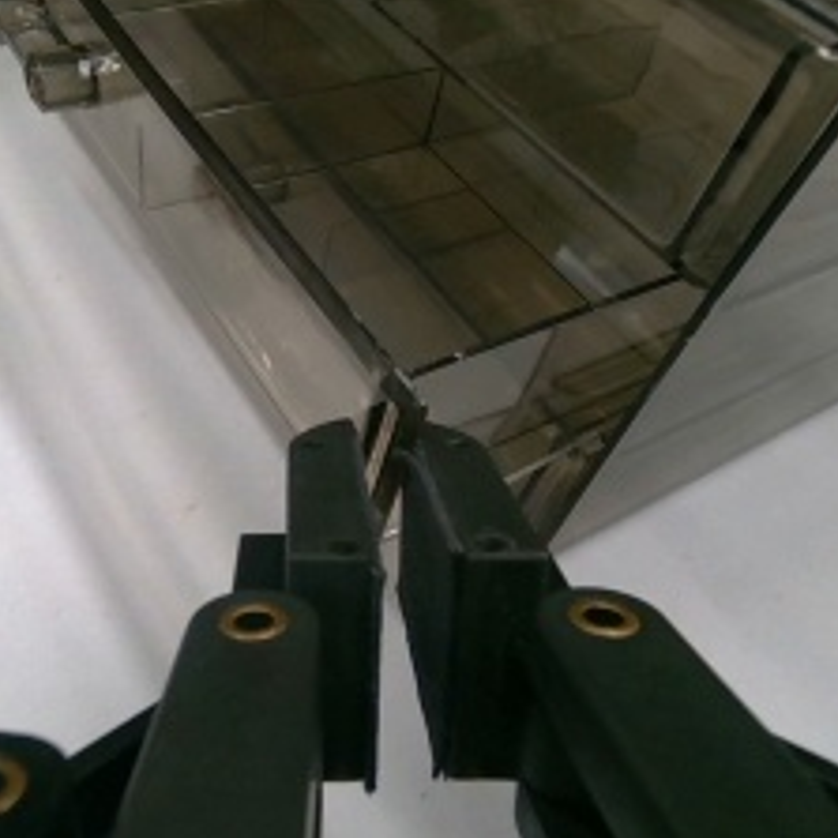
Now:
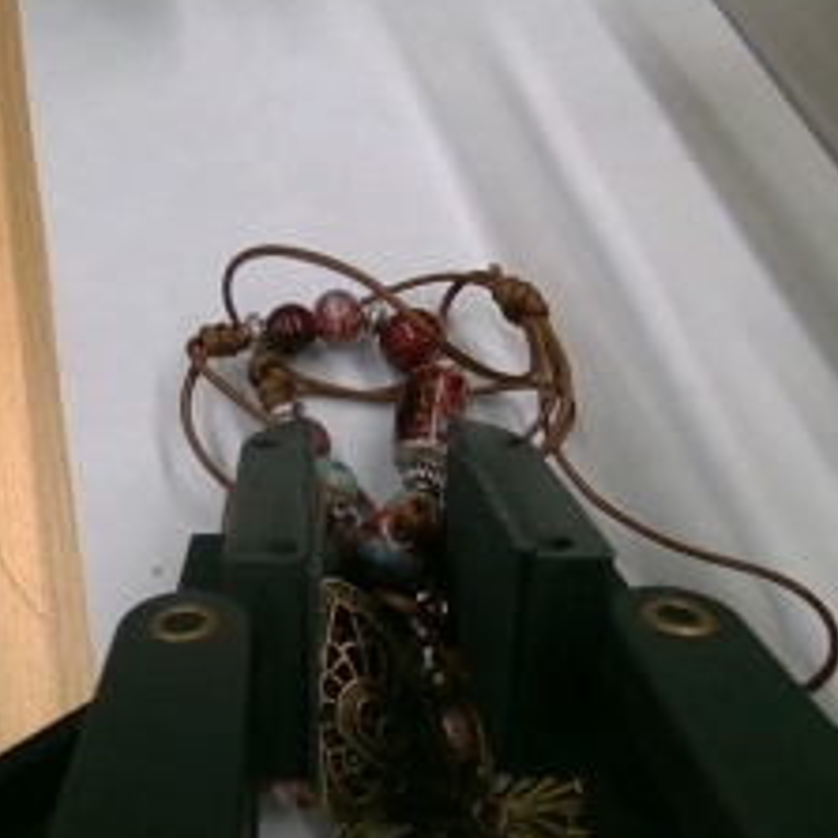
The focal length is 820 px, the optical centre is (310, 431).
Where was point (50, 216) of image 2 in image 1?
out of view
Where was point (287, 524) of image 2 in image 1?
on the gripper
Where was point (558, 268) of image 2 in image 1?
out of view
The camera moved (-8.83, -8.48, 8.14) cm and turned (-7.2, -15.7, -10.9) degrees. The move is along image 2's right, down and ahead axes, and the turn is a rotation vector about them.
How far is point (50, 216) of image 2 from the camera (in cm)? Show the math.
In image 1: out of view, so can't triangulate
Depth ≈ 14.4 cm
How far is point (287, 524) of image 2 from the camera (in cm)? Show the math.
In image 1: it moves with the camera, so can't triangulate
Depth ≈ 7.6 cm
